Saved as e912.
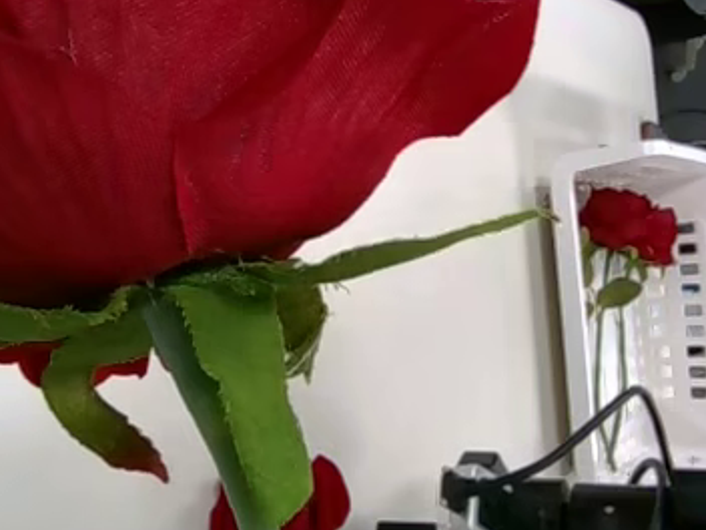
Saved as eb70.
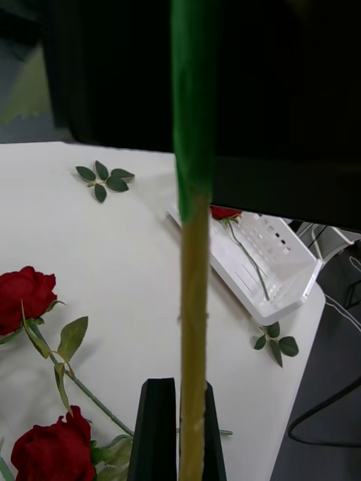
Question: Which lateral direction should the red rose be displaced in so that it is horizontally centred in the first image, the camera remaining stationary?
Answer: Left.

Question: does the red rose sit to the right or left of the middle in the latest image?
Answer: Left.

